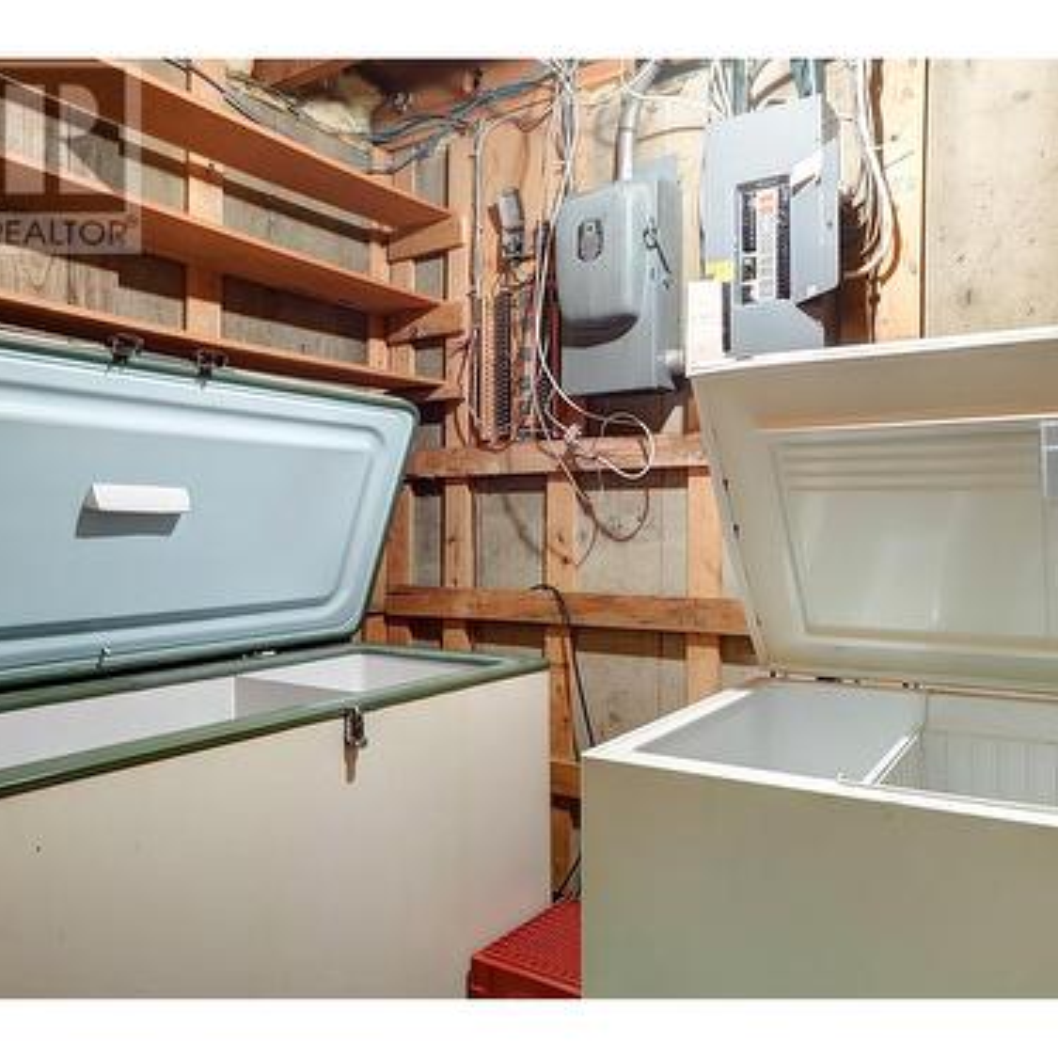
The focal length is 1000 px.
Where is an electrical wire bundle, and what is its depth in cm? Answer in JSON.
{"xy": [870, 181], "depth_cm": 228.6}
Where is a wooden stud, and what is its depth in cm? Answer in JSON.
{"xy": [458, 418], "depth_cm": 290.8}
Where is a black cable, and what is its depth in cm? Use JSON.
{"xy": [585, 718], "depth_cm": 269.5}
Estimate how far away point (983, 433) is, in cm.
157.1
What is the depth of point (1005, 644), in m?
1.70
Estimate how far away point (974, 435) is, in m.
1.58
